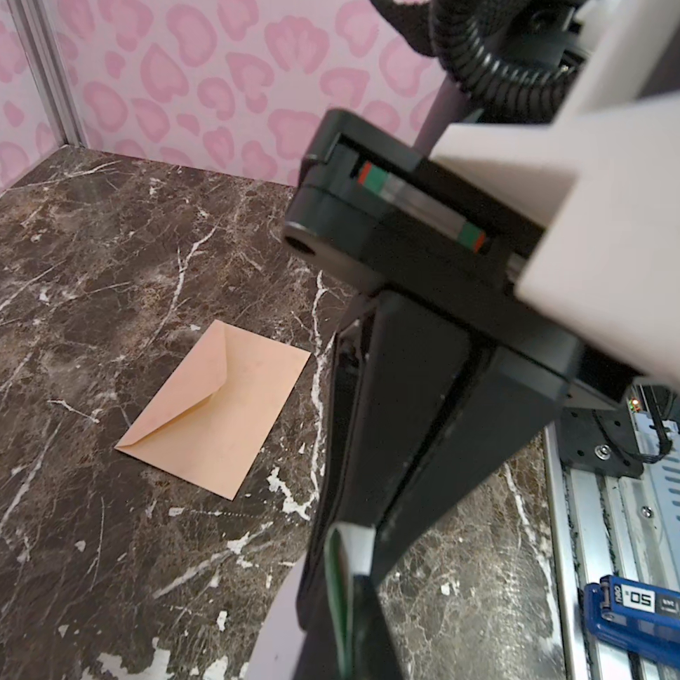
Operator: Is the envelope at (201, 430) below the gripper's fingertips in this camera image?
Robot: no
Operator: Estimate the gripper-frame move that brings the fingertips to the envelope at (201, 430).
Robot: 12.3 cm left, 17.4 cm down, 28.0 cm forward
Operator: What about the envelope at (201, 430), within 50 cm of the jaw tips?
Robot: yes
